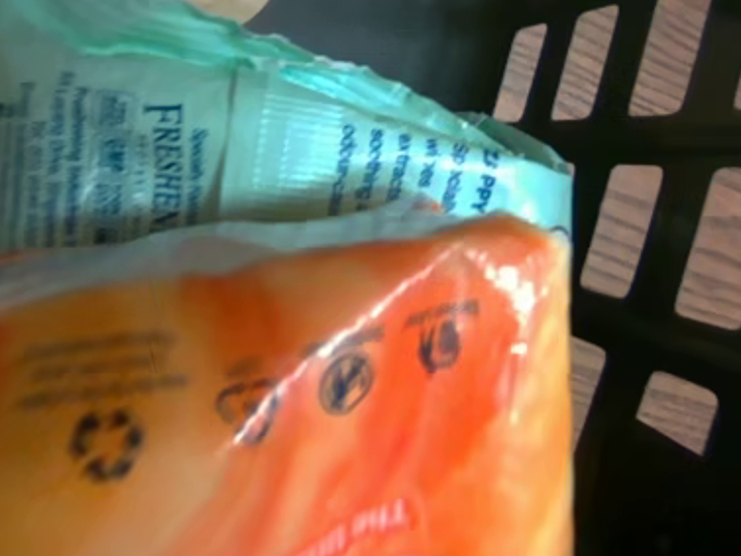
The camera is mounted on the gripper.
Question: In the tool frame, what's the up/down move from the current aim to the packet @ 217,399?
[A] 40 mm down
[B] 40 mm up
Answer: [B] 40 mm up

